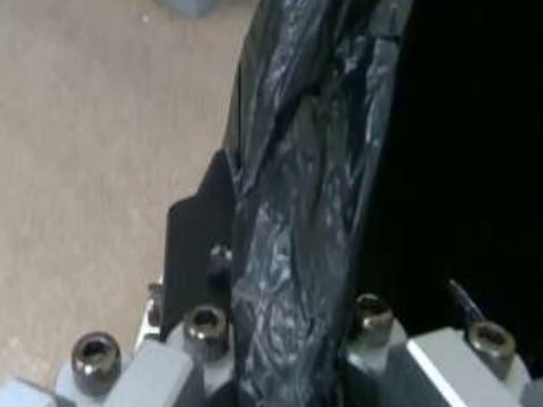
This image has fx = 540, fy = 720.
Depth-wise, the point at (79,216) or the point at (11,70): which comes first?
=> The point at (79,216).
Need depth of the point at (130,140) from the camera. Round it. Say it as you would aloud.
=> Fifty-four centimetres.
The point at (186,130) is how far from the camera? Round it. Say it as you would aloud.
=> Fifty-five centimetres.
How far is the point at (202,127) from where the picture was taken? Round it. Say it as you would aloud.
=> Fifty-five centimetres.
